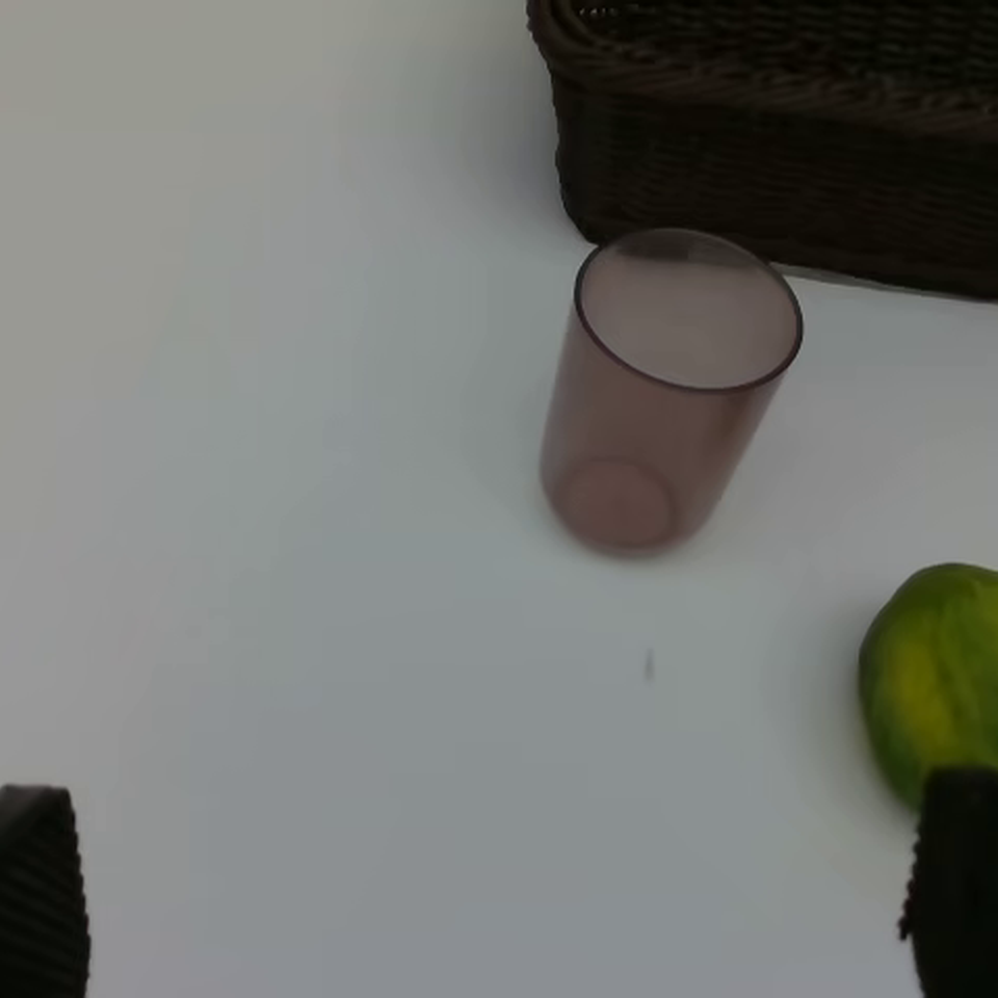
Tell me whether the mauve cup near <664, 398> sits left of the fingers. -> no
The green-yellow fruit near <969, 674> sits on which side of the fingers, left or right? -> right
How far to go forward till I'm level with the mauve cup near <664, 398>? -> 23.7 centimetres
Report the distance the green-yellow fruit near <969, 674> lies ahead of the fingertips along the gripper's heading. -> 21.0 centimetres
